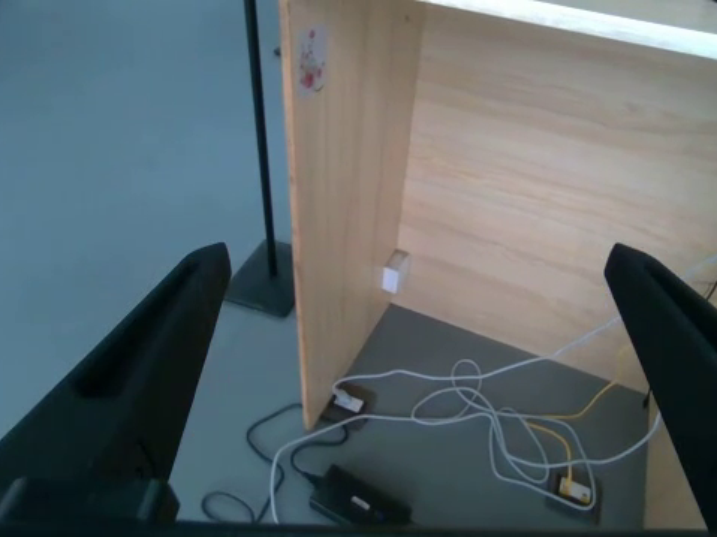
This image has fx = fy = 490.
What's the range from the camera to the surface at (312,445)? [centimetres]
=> About 117.6cm.
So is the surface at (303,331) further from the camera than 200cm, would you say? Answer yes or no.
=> No.
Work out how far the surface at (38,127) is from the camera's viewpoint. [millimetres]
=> About 2137mm.
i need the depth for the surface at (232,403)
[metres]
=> About 1.251m.
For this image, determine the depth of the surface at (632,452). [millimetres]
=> About 1156mm.
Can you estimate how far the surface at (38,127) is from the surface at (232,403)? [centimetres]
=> About 162.4cm.
